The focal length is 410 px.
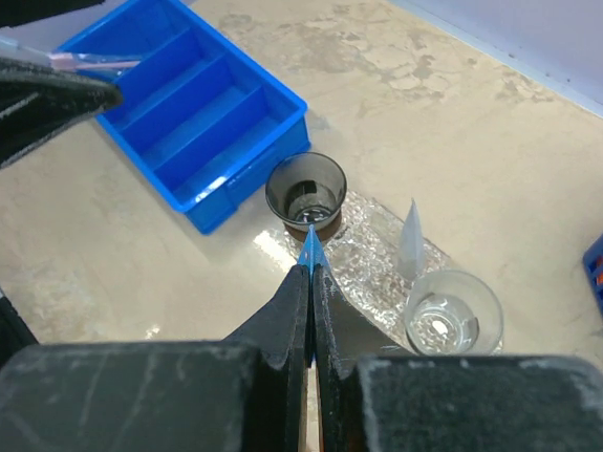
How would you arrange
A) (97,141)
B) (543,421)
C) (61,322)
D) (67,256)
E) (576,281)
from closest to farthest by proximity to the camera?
(543,421) → (576,281) → (61,322) → (67,256) → (97,141)

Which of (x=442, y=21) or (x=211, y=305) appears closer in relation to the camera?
(x=211, y=305)

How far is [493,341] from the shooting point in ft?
1.137

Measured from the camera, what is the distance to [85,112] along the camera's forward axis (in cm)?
21.3

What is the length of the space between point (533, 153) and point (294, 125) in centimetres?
31.2

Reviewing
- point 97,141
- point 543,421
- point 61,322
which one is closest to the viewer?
point 543,421

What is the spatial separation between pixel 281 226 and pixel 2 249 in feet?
1.261

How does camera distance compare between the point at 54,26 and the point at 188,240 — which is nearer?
the point at 188,240

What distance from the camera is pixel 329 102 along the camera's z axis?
59.3cm

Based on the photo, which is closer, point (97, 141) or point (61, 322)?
point (61, 322)

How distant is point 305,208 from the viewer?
1.611 ft

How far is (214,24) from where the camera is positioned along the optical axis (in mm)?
686

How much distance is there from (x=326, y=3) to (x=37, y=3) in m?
0.526

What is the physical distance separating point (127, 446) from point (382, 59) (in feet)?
2.145

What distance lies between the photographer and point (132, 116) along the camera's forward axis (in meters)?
0.617

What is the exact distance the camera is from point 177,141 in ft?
1.947

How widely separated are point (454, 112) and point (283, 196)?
0.923 ft

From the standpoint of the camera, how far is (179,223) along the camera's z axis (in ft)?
1.795

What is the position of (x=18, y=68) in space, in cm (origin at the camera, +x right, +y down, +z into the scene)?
(-12.6, -7.0, 18.6)

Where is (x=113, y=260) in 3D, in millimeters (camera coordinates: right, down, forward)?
(-242, 45, 539)

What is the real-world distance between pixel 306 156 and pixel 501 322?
24.2 centimetres

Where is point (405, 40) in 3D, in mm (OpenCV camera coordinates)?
(159, -283, 621)

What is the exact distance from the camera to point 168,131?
597 millimetres
